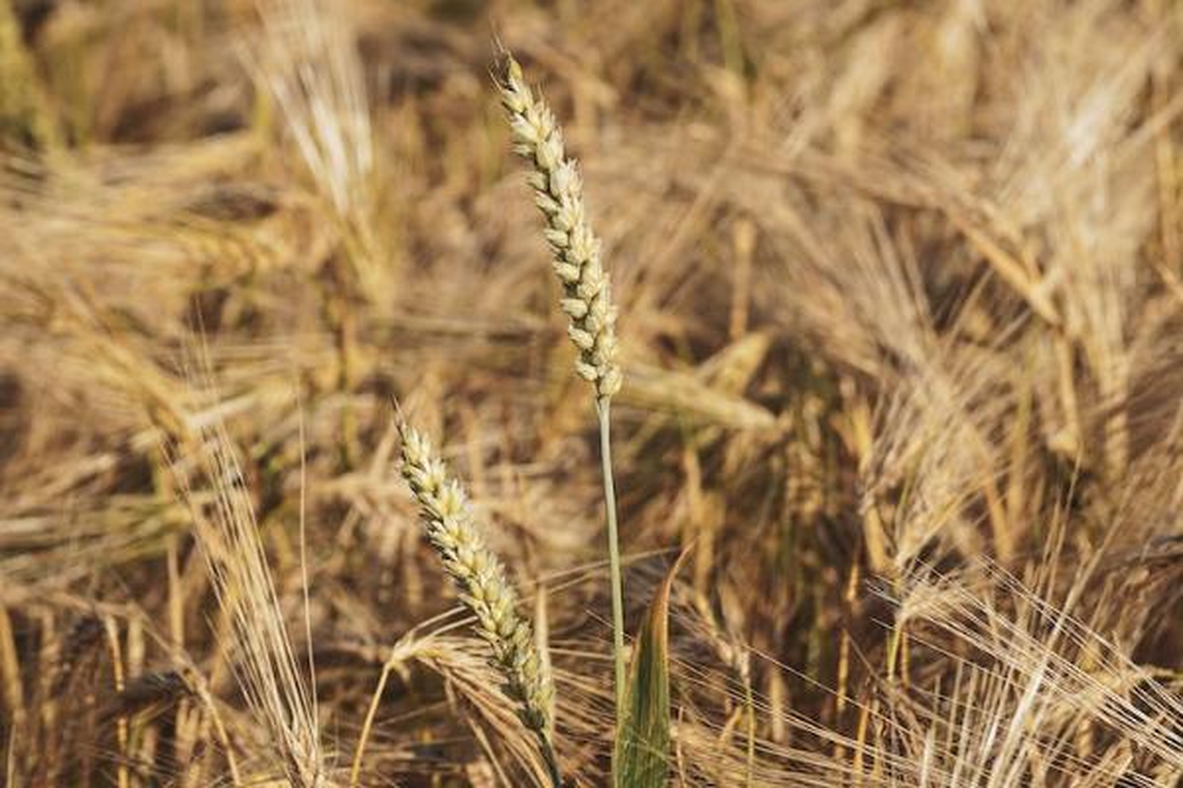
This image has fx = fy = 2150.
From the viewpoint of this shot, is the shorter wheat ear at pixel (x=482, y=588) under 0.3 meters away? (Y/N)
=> N
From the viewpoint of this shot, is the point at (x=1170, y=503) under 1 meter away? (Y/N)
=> Y
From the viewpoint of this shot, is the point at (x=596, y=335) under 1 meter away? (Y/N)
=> Y
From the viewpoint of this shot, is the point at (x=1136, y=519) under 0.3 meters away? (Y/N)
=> N
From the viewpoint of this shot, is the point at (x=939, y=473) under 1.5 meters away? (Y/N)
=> Y
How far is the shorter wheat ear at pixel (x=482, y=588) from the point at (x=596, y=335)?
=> 7.0 centimeters
